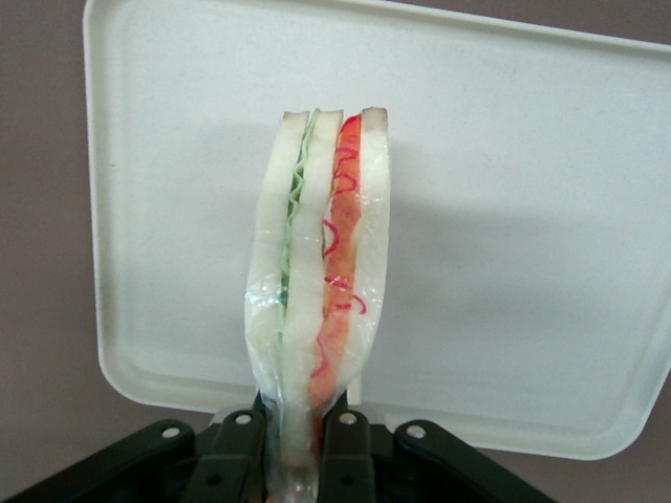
How far would I have to move to get from the spot at (310, 348) to the spot at (44, 452) in a straight line (centimeters)?
=> 32.1 cm
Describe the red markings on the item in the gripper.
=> Thin, wavy, squiggly red lines
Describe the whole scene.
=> A black two-fingered gripper holds a sandwich-like item in clear plastic wrap, with pale layers and green and orange-red fillings. Behind it is an off-white rectangular tray with rounded corners, resting on a plain brownish-grey surface.
The tray at (524, 210) is how far from the camera (centimeters)?
=> 24.4 cm
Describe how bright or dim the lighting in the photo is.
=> Somewhat dim, with soft shadows
Using depth, how far is the sandwich at (320, 292) from the tray at (524, 210) (centimeters)?
=> 17.3 cm
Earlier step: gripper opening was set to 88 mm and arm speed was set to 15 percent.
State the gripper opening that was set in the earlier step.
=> 88 mm
